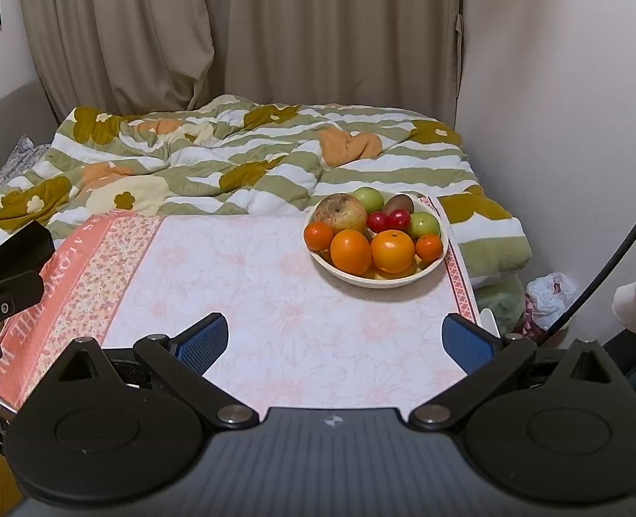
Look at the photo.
The scene depth at the point at (117, 175) is 0.960 m.
The point at (202, 497) has a depth from the camera of 0.038 m.
The point at (117, 175) lies at a distance from the point at (194, 217) of about 0.651 m.
The point at (418, 353) is at a depth of 0.357 m.
A straight line from the point at (202, 497) to the point at (418, 353) would be 0.351 m long.
Seen from the camera, the point at (151, 436) lies at a depth of 0.049 m.
Checking the point at (325, 160) against the point at (194, 217), the farther from the camera turns out to be the point at (325, 160).
The distance separating the point at (478, 107) and the point at (325, 160) is roughly 0.687 m.
